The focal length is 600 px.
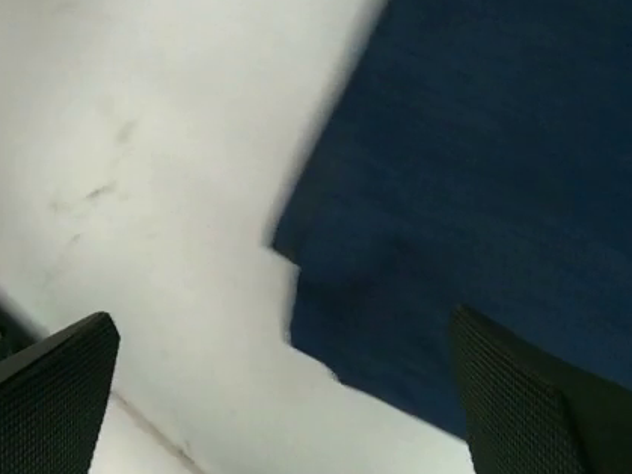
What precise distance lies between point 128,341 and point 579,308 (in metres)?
0.27

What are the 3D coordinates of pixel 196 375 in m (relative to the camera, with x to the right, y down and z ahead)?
(-0.072, 0.084, 0.356)

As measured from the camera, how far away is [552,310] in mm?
249

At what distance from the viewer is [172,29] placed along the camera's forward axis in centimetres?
33.2

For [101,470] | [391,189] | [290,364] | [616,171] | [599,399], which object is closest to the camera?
[599,399]

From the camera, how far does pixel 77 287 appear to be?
1.290ft

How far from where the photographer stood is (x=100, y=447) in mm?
391

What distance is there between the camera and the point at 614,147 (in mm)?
236

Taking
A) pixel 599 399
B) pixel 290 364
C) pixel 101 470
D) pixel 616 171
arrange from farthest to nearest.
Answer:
pixel 101 470 > pixel 290 364 > pixel 616 171 > pixel 599 399

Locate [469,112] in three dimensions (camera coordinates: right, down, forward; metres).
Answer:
(0.067, -0.054, 0.260)

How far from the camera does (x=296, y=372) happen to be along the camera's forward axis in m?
0.33

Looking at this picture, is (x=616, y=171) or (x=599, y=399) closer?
(x=599, y=399)

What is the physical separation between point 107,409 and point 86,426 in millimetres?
284

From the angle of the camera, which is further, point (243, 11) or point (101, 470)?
point (101, 470)

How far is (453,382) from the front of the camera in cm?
28.0

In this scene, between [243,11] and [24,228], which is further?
[24,228]

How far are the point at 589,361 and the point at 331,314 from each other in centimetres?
12.2

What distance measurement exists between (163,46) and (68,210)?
0.13 meters

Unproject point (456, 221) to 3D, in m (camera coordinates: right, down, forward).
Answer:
(0.062, -0.007, 0.267)

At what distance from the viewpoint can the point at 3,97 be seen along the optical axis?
1.318 ft

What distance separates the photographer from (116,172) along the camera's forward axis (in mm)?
364

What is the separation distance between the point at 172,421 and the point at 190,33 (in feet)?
0.77

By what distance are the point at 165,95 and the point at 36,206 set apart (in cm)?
13.4
